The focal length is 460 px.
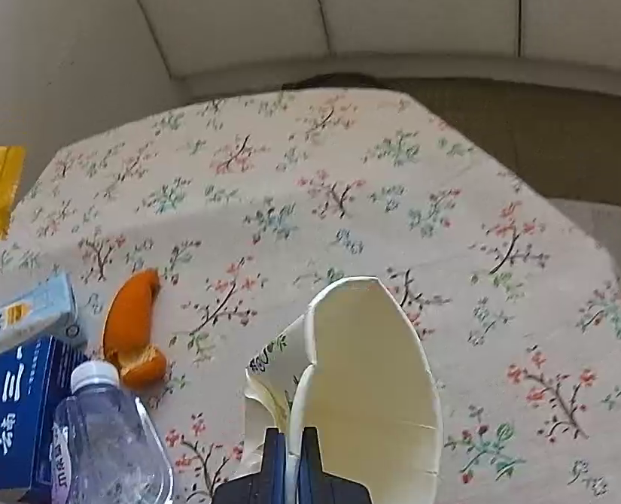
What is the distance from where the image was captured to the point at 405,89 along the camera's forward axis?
96.2 cm

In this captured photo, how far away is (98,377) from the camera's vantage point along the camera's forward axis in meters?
0.246

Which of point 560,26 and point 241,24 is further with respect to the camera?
point 241,24

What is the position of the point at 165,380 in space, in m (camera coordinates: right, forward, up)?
(-0.093, 0.279, -0.080)

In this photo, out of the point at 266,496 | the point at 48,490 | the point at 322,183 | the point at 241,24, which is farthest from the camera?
the point at 241,24

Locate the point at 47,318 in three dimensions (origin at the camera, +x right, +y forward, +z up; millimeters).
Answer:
(-186, 288, -41)

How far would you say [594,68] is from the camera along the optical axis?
0.826 m

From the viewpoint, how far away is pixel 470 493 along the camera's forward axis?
19.7 centimetres

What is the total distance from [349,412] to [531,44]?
3.123ft

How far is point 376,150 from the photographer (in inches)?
15.41

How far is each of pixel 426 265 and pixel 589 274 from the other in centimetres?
11.4

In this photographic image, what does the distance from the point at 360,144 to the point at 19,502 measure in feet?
1.230

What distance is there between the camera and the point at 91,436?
0.211 metres

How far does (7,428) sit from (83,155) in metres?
0.372

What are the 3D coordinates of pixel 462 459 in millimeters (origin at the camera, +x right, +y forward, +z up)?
(79, 210, -103)

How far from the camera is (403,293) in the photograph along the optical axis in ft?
0.947

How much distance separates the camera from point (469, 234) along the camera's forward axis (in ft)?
1.028

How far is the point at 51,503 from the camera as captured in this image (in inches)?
8.20

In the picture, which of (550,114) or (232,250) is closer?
(232,250)

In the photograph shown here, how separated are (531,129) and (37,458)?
90.6cm

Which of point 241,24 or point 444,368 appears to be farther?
point 241,24

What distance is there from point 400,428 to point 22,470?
21.2cm

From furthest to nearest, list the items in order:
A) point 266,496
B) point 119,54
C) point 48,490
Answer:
1. point 119,54
2. point 48,490
3. point 266,496
